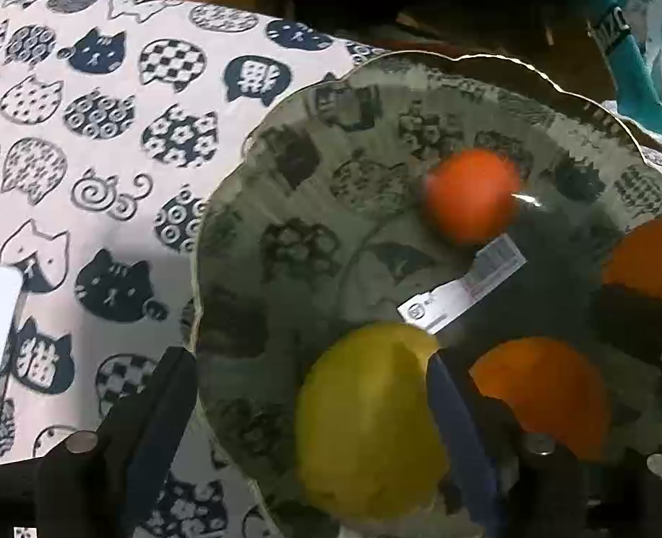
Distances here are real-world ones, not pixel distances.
Query: The spot at pixel (x=392, y=481) is how far from the spot at pixel (x=359, y=61)? Use a full sentence.
Result: The segment joining the spot at pixel (x=359, y=61) and the spot at pixel (x=392, y=481) has a length of 8.5 inches.
Query: The spot at pixel (x=649, y=340) is how far from the spot at pixel (x=371, y=303)? Use a full sentence.
Result: The segment joining the spot at pixel (x=371, y=303) and the spot at pixel (x=649, y=340) has a length of 5.1 inches.
Query: The spot at pixel (x=550, y=325) is how far from the spot at pixel (x=490, y=45)? Use a full sentence.
Result: The segment joining the spot at pixel (x=490, y=45) and the spot at pixel (x=550, y=325) has a length of 23.1 inches.
Query: What distance separates the spot at pixel (x=27, y=356) from the camera? Tell me briefly.
Result: The spot at pixel (x=27, y=356) sits 6.7 inches from the camera.
Query: the depth at the spot at pixel (x=649, y=340)? Use a full sentence.
Result: The z-distance from the camera to the spot at pixel (x=649, y=340) is 4.0 inches.
Query: Which one's nearer, the spot at pixel (x=371, y=303) or the spot at pixel (x=392, y=481)? Use a full sentence.
Result: Measured from the camera, the closer of the spot at pixel (x=371, y=303) and the spot at pixel (x=392, y=481) is the spot at pixel (x=392, y=481).
Query: the spot at pixel (x=359, y=61) vs the spot at pixel (x=490, y=45), which is further away
Use a full sentence.
Result: In terms of distance to the camera, between the spot at pixel (x=359, y=61) and the spot at pixel (x=490, y=45) the larger belongs to the spot at pixel (x=490, y=45).
